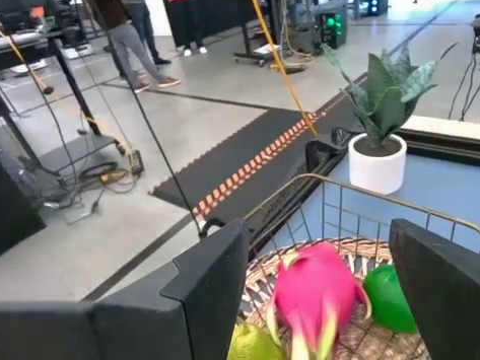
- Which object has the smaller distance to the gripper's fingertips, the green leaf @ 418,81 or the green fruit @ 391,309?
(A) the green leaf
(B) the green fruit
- (B) the green fruit
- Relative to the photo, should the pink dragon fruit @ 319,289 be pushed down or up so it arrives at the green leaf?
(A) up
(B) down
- (A) up
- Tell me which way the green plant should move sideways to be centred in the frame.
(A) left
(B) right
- (A) left
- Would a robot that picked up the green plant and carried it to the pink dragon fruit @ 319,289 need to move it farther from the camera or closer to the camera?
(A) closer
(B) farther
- (A) closer
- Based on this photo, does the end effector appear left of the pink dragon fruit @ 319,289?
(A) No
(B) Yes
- (B) Yes
